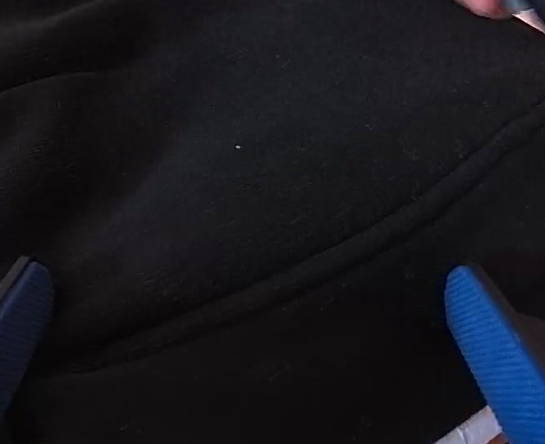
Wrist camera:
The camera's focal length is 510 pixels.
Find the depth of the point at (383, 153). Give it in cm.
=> 12.7 cm
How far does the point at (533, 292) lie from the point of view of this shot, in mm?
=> 116 mm
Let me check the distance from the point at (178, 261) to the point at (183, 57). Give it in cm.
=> 7.9 cm
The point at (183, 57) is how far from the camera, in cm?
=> 15.8 cm
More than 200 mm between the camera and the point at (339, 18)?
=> no
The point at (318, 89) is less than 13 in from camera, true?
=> yes
